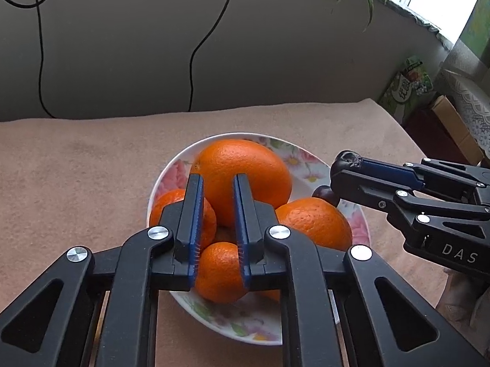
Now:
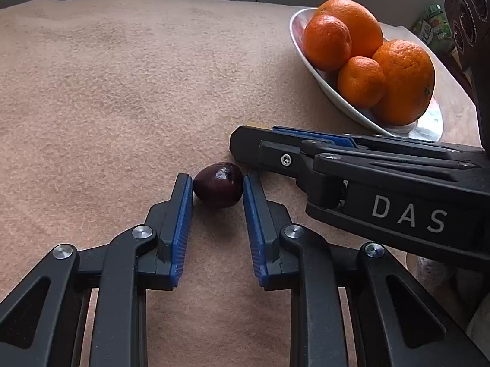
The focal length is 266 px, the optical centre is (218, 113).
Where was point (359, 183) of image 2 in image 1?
on the gripper
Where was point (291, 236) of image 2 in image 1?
on the gripper
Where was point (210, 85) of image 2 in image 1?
hidden
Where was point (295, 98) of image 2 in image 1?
hidden
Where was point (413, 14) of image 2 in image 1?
[389, 70]
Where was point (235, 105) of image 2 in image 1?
hidden
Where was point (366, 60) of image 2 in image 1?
[221, 256]
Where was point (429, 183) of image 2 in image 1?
on the gripper
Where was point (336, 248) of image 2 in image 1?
on the gripper
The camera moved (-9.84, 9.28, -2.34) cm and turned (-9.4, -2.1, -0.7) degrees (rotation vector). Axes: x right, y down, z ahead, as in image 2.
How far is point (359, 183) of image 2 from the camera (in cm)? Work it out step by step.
Match in image 1: it moves with the camera, so can't triangulate
Estimated depth ≈ 6.0 cm
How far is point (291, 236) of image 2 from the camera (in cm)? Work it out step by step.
Match in image 1: it moves with the camera, so can't triangulate
Estimated depth ≈ 7.6 cm
